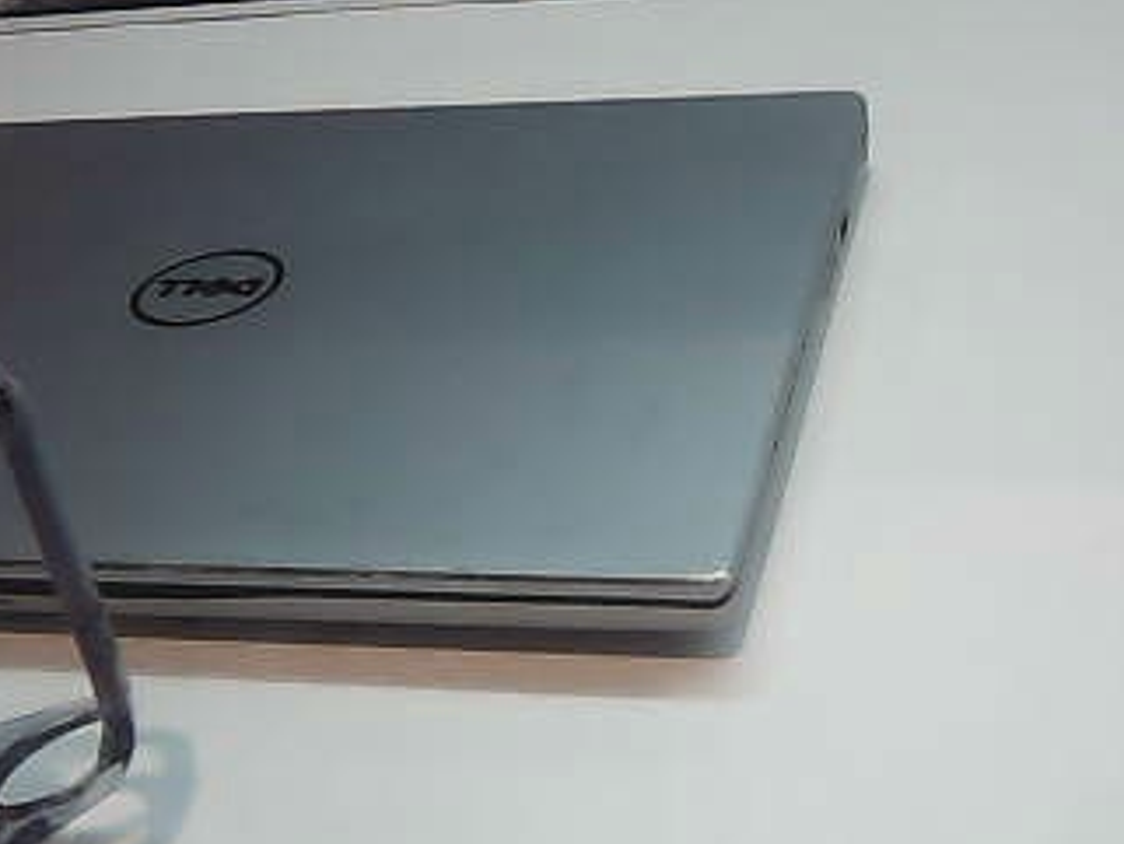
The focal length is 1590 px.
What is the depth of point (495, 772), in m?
0.29
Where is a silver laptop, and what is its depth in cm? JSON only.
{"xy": [425, 369], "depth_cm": 37.5}
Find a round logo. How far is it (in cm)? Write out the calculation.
Pixel: (208, 288)
Edge pixels: (130, 307), (283, 269)
Size in the image = √((283 − 130)² + (307 − 269)²) = 158 px
True size ≈ 4.0 cm
Depth = focal length × true size ÷ size in the image = 1590 × 4.0 ÷ 158 = 40.3 cm
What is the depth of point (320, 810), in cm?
29.2
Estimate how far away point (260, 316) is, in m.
0.40
